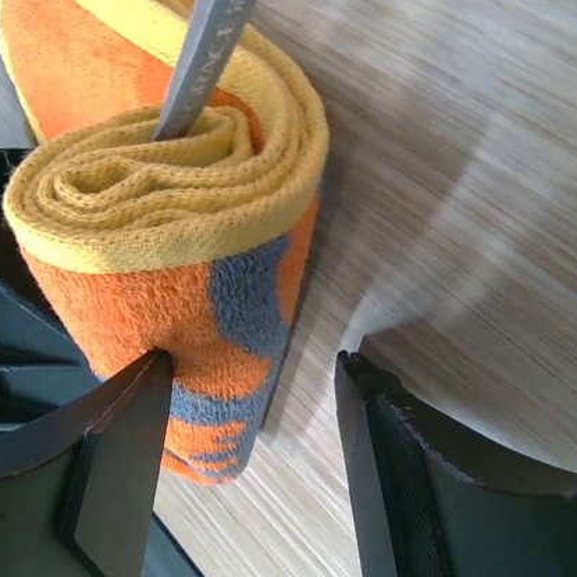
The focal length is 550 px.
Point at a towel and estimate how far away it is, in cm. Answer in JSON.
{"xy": [168, 246], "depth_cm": 10.8}
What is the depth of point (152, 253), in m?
0.108
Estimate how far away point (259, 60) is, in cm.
11.6
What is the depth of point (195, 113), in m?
0.115
